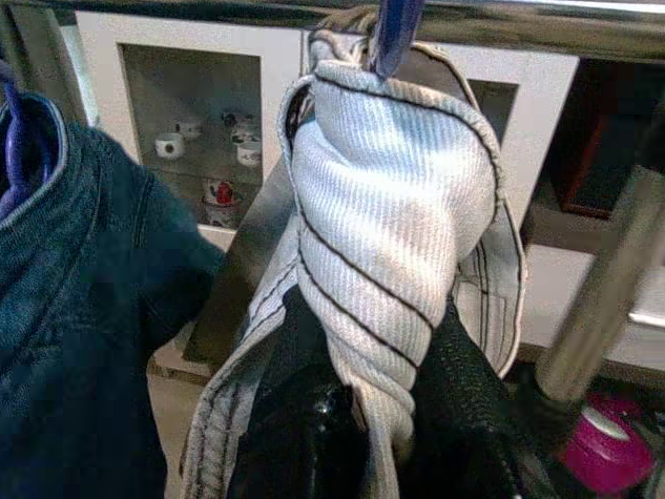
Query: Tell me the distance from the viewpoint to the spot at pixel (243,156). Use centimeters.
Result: Somewhere near 77.9 cm.
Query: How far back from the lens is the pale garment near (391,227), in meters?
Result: I'd estimate 0.058 m.
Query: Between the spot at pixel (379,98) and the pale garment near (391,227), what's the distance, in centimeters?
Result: 1.9 cm or so.
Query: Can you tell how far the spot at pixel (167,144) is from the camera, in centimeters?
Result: I'd estimate 78.9 cm.
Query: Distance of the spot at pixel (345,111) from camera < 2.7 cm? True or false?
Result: False.
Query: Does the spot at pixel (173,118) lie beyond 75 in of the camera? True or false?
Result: False.
